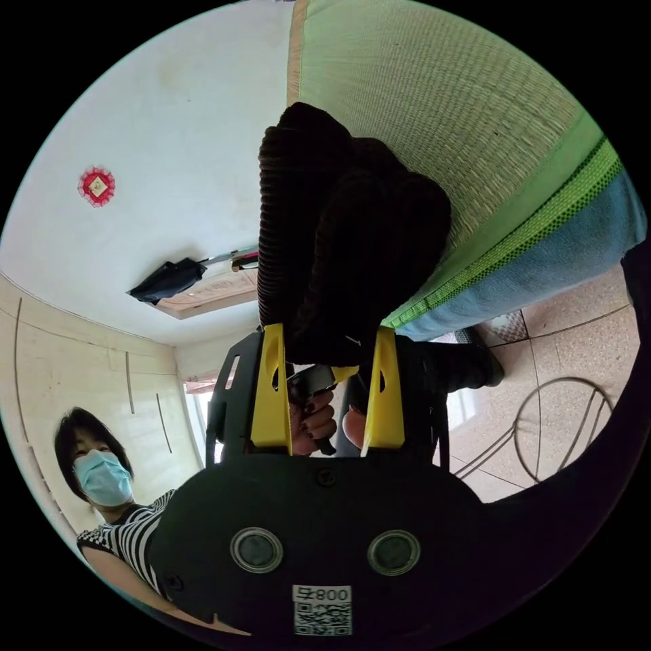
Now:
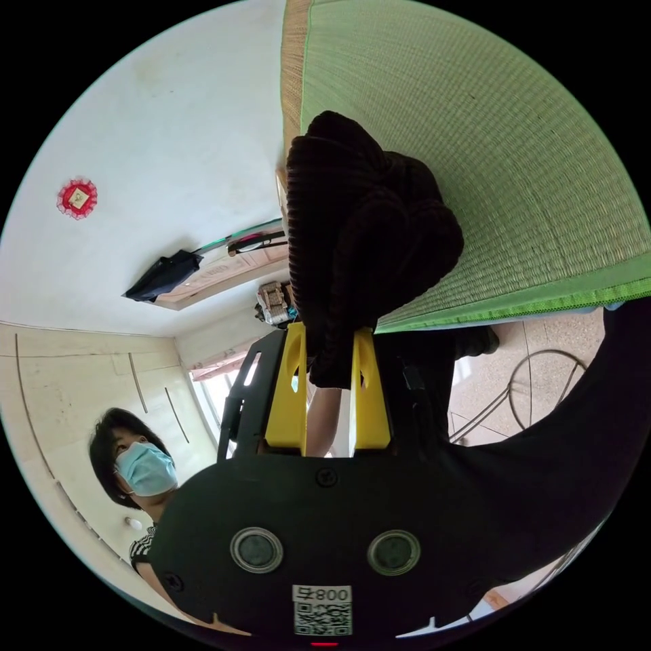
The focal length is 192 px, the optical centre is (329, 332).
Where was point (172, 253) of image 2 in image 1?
[178, 260]
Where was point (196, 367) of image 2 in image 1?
[191, 379]
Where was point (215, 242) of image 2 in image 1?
[220, 255]
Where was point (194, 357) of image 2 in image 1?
[191, 370]
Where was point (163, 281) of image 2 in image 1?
[165, 284]
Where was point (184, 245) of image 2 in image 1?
[190, 253]
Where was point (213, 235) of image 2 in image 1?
[219, 248]
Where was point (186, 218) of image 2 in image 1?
[194, 226]
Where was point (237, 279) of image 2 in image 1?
[241, 297]
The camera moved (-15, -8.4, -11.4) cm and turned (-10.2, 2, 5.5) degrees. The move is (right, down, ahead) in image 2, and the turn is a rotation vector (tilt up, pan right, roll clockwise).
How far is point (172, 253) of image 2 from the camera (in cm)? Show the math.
In image 1: (178, 260)
Lens distortion: too large to triangulate
Estimated depth ≈ 172.6 cm
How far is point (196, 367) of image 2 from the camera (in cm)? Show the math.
In image 1: (191, 379)
Lens distortion: too large to triangulate
Estimated depth ≈ 494.1 cm
